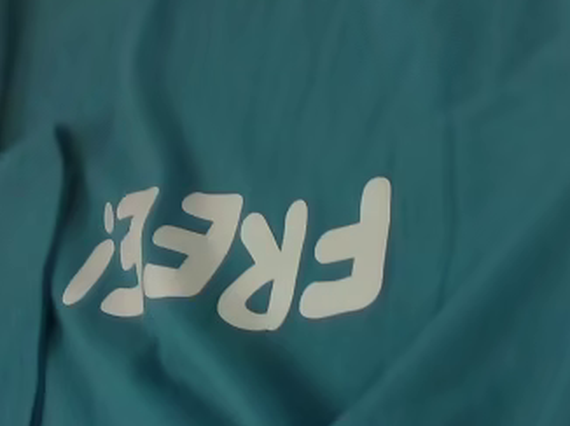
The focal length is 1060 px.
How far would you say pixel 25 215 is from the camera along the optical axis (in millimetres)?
518

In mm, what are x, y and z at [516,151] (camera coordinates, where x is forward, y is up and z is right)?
(319, 18, 68)

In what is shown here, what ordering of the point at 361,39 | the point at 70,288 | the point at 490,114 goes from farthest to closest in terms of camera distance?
1. the point at 70,288
2. the point at 361,39
3. the point at 490,114

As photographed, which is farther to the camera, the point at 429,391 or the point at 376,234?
the point at 376,234

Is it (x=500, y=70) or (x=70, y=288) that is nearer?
(x=500, y=70)

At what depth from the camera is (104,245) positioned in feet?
1.495

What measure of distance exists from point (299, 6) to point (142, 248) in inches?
4.56

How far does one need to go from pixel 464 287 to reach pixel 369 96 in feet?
0.316

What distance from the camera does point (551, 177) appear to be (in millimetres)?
305

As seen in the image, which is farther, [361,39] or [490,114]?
[361,39]

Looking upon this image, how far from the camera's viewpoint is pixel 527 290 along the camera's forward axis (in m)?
0.288

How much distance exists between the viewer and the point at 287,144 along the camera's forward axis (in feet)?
1.299

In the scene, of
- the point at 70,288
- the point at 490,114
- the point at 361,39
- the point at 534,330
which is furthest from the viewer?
the point at 70,288

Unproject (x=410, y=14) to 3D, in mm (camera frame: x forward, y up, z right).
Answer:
(379, 69, 44)

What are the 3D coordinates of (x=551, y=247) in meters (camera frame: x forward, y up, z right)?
(0.289, -0.009, 0.072)

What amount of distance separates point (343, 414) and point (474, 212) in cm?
7.2

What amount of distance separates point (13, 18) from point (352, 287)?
1.192 feet

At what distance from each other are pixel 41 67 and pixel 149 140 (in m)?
0.138

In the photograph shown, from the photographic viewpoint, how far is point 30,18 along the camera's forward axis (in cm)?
60.8

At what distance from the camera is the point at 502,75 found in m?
0.336

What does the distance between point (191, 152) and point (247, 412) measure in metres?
0.136

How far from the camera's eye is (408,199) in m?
0.341

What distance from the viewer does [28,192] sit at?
1.719 ft
